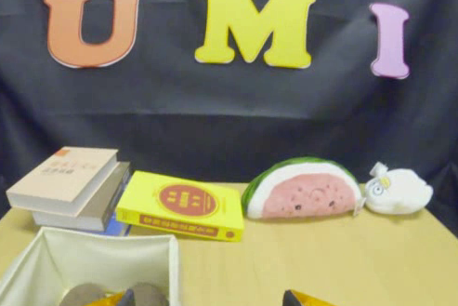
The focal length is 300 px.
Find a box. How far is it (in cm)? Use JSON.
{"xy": [68, 259], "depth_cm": 35.7}
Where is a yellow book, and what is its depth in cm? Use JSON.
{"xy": [167, 203], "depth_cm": 63.0}
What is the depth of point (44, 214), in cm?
52.2
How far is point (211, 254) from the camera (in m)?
0.568
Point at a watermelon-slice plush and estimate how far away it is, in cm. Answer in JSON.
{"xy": [304, 189], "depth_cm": 66.4}
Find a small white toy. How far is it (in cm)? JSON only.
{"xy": [399, 193], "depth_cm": 68.5}
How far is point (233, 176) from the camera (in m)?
0.987
